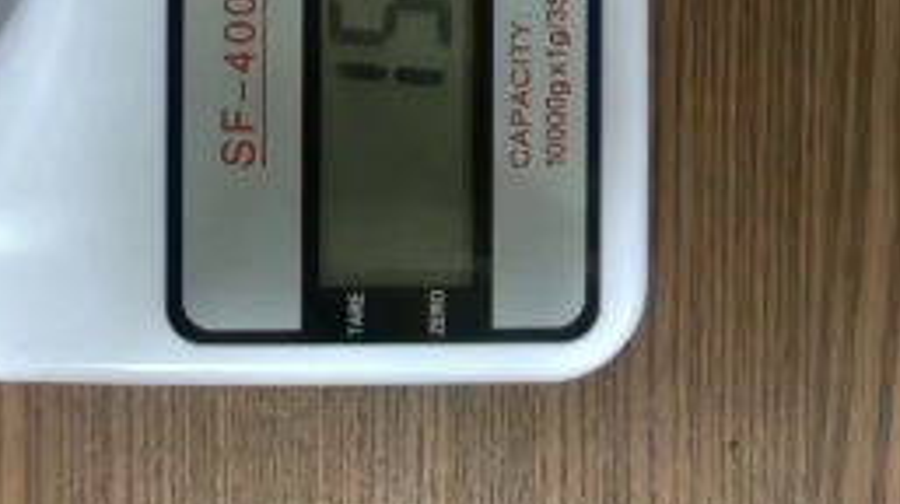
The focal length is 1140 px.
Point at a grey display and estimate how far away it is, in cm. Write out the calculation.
Pixel: (400, 33)
Edge pixels: (320, 85), (471, 85)
Apparent size = 471 - 320 = 151 px
Real size ≈ 1.9 cm
Depth = focal length * real size / apparent size = 1140 * 1.9 / 151 = 14.3 cm
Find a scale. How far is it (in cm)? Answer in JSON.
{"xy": [183, 120], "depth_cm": 14.5}
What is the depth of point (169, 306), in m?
0.15
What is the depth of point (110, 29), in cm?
14.5
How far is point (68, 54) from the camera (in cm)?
14.5
